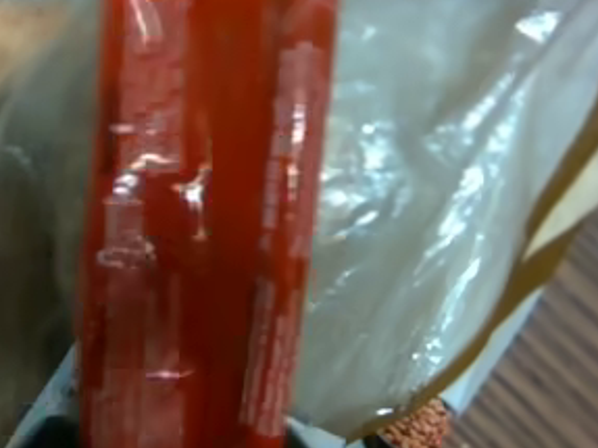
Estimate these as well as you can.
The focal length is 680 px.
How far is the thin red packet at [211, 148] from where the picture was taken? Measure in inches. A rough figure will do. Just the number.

3

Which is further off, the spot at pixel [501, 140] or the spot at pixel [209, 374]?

spot at pixel [501, 140]

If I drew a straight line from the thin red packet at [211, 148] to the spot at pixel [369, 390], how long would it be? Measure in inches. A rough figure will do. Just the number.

2

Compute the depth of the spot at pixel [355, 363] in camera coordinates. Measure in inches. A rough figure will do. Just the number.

4

